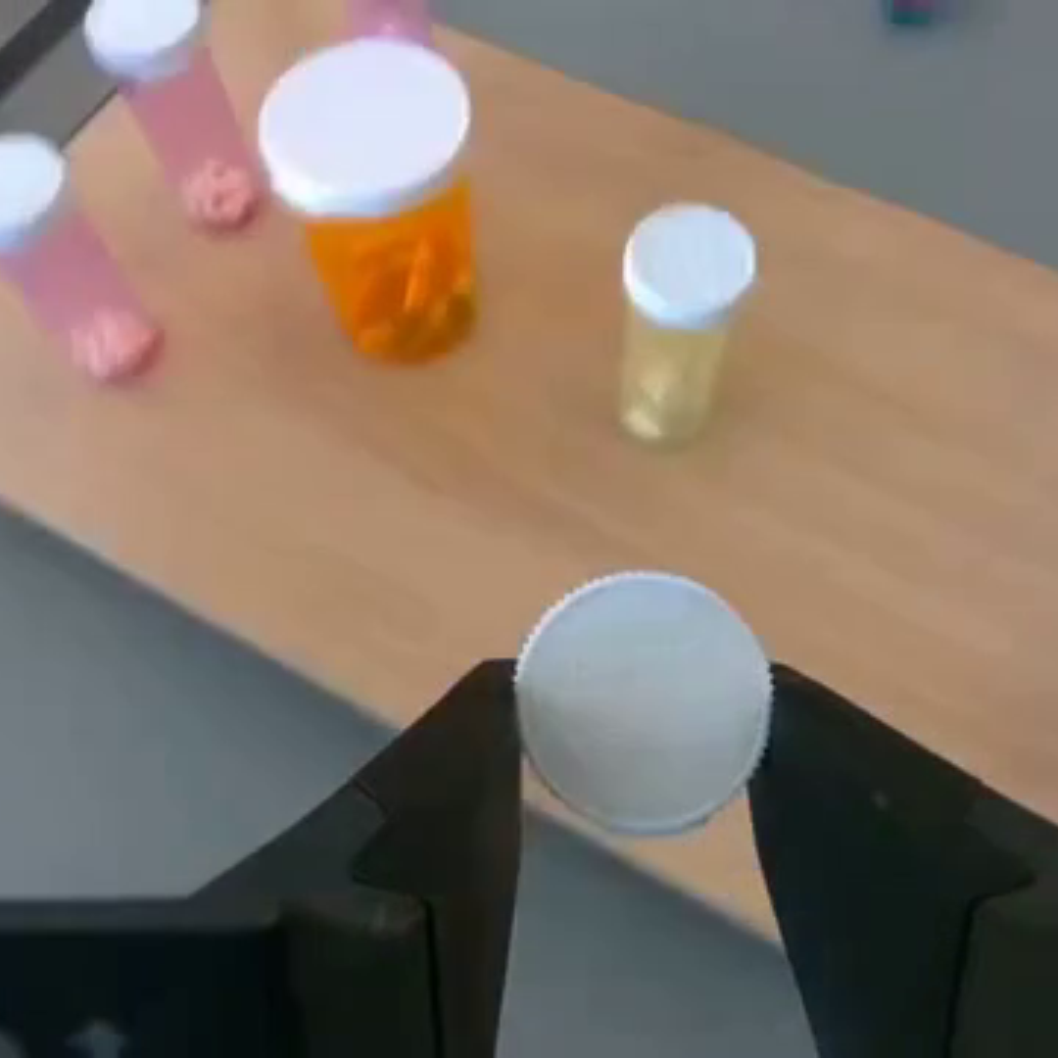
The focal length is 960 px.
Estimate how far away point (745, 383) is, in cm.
24.9
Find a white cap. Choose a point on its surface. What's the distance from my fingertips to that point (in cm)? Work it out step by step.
Where the fingertips would meet: pixel (637, 704), depth ≈ 11.0 cm
White cap: pixel (368, 104), depth ≈ 20.0 cm
Ahead = object depth - fingertip depth = 20.0 - 11.0 = 9.0 cm
Right of the fingertips ≈ -4.8 cm
Down from the fingertips ≈ -11.1 cm
Straight-line distance = sqrt(ahead^2 + right^2 + down^2) = sqrt(9.0^2 + (-4.8)^2 + (-11.1)^2) = 15.1 cm
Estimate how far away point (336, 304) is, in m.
0.241
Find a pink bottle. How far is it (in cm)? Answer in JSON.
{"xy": [7, 207], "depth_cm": 19.6}
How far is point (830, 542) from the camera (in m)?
0.231
